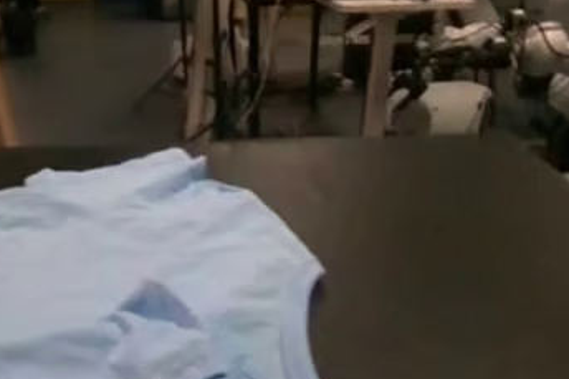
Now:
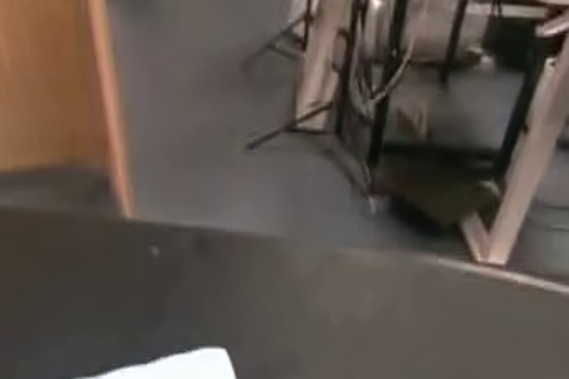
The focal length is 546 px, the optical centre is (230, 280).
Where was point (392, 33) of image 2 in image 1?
[251, 59]
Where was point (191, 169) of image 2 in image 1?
hidden
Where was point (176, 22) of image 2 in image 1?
[65, 77]
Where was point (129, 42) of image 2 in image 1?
[22, 98]
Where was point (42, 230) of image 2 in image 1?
out of view
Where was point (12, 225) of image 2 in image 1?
out of view
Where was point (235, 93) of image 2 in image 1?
[127, 130]
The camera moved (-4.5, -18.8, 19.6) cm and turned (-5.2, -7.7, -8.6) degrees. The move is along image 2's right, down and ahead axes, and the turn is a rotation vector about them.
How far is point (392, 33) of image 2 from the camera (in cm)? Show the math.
Same point in image 1: (251, 59)
Lens distortion: small
With the camera's turn undone = (251, 59) rotated by (5.2, 7.7, 8.6) degrees = (367, 6)
Parallax in y = 6 − 33 = -27 px
Pixels from centre = 6 − 280 = -274 px
Depth = (focal length × move down − pixels from centre × move ahead) ÷ parallax = (546 × (-18.8) − (-274) × 19.6) ÷ (-27) = (-10264.8 − (-5370.4)) ÷ (-27) = -4894.4 ÷ (-27) = 181.3 cm
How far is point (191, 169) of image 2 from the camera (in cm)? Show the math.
Same point in image 1: hidden, so can't triangulate
Estimated depth ≈ 210.9 cm
